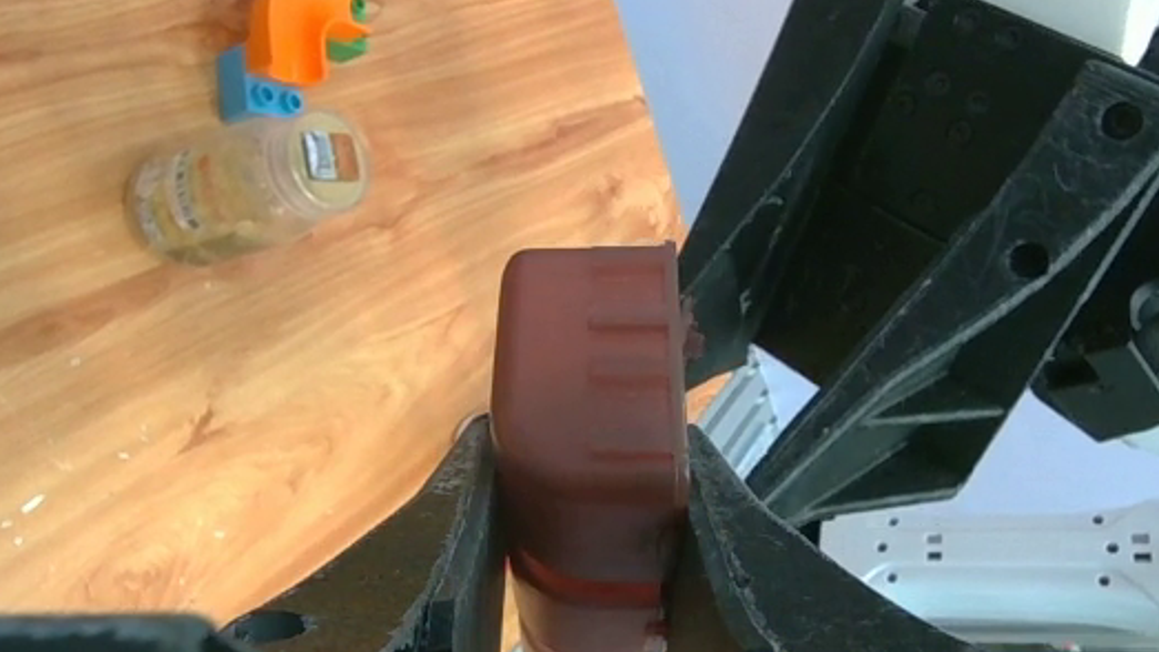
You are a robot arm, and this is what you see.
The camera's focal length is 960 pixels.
[request] Let me know the length of the bottle at (227,196).
[1] 102 mm
[2] 154 mm
[reply] [1] 102 mm
[request] Where along the depth axis is the bottle at (227,196), counting from the camera?
[1] 679 mm
[2] 360 mm
[reply] [2] 360 mm
[request] Width of the bottle at (227,196) greater than 20 mm?
[1] No
[2] Yes
[reply] [2] Yes
